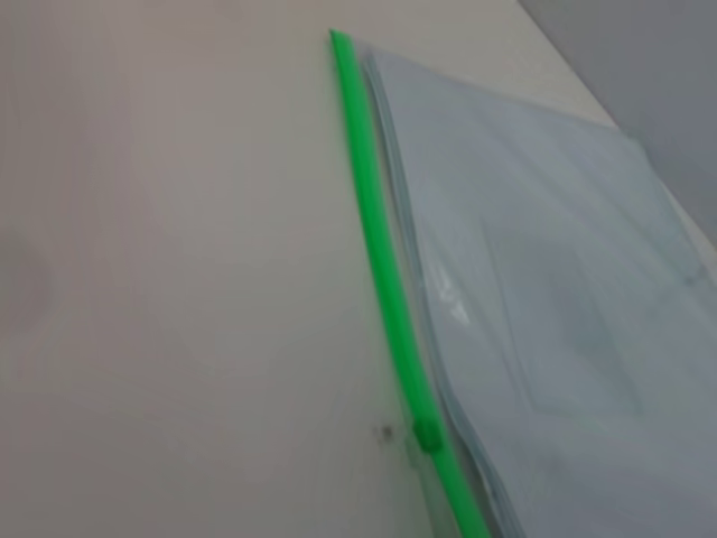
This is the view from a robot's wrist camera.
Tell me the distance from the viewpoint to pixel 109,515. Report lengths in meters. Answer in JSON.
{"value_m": 0.170}
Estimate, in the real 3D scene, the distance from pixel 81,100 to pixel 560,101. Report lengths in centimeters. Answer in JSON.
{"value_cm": 28.9}
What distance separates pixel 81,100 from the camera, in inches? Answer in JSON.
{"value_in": 9.2}
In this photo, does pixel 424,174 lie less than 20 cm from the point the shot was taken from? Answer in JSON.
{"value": false}
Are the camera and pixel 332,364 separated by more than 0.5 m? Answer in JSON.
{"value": false}
